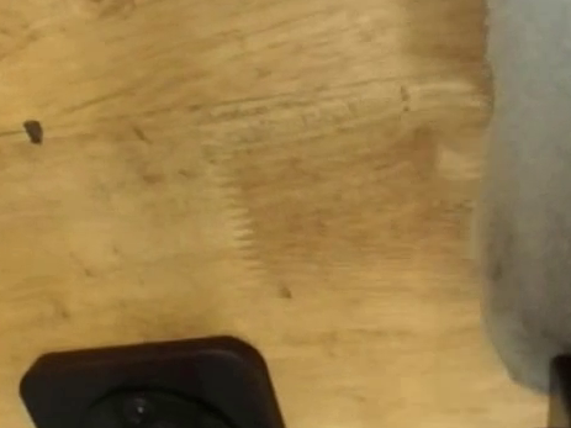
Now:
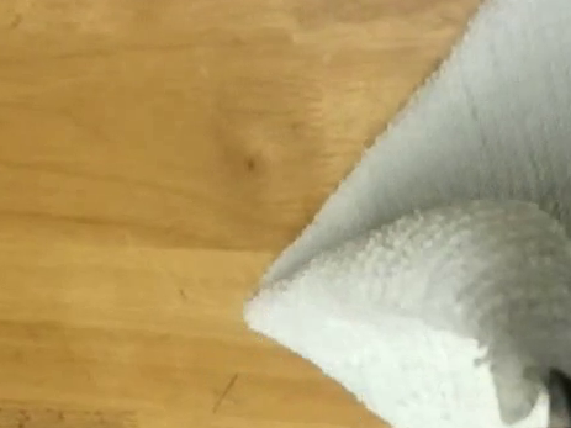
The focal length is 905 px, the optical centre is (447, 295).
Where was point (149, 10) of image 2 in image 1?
out of view
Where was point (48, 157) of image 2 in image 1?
out of view
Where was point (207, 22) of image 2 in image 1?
out of view
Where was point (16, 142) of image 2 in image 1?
out of view
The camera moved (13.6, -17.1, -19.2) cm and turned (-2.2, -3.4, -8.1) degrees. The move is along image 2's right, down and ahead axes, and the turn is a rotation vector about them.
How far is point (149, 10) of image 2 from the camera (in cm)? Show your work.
Same point in image 1: out of view, so can't triangulate
Depth ≈ 27.6 cm
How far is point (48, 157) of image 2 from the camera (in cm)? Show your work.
Same point in image 1: out of view, so can't triangulate
Depth ≈ 31.4 cm
